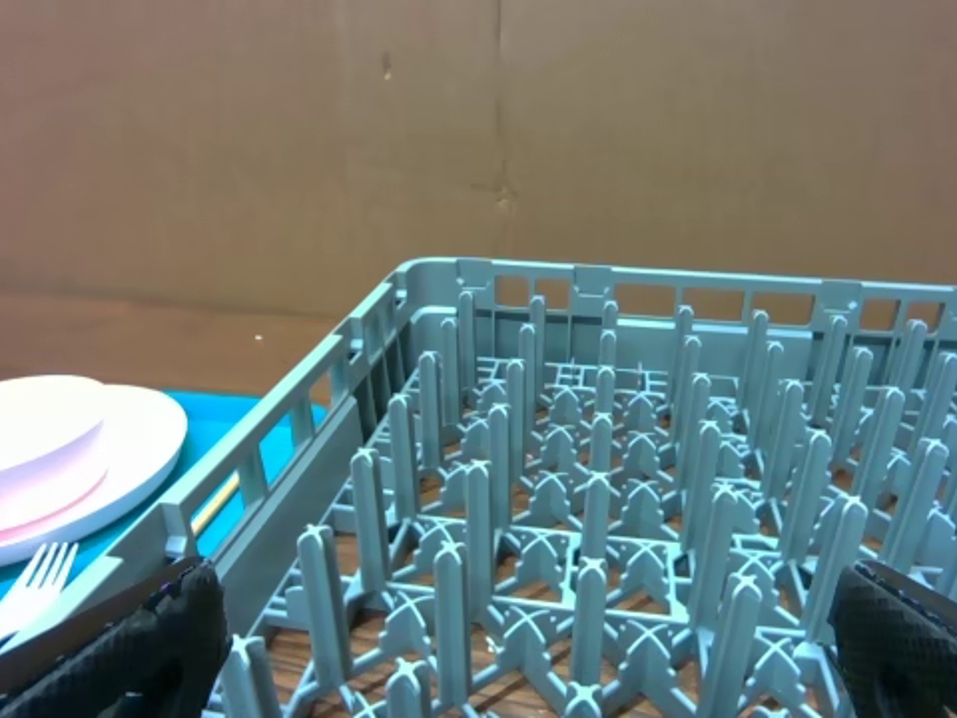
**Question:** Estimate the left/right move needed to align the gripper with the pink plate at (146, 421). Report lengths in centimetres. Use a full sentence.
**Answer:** The horizontal offset in the image from the tool tip to the pink plate at (146, 421) is 25.5 centimetres left.

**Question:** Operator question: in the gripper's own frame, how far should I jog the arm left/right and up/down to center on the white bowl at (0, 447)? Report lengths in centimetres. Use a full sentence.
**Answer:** In the gripper's frame, pointing the fingers straight at the white bowl at (0, 447) calls for a shift of 30.2 centimetres left and 12.7 centimetres down.

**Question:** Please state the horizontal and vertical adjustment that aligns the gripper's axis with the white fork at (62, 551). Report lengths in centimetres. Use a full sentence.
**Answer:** Aligning the claw with the white fork at (62, 551) in the gripper's own frame takes 24.5 centimetres left and 16.1 centimetres down.

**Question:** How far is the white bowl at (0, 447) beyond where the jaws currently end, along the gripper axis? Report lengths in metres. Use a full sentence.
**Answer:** For the fingertips to be even with the white bowl at (0, 447), the arm must advance 0.236 metres.

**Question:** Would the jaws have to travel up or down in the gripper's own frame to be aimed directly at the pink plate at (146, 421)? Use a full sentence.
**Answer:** For pointing at the pink plate at (146, 421), the required vertical shift in gripper coordinates is down.

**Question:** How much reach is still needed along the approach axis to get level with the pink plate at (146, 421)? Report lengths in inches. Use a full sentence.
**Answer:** Moving straight along its axis, the tool tip reaches the level of the pink plate at (146, 421) after 11.6 inches.

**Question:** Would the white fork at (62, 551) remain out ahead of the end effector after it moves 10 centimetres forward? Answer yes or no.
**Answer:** yes

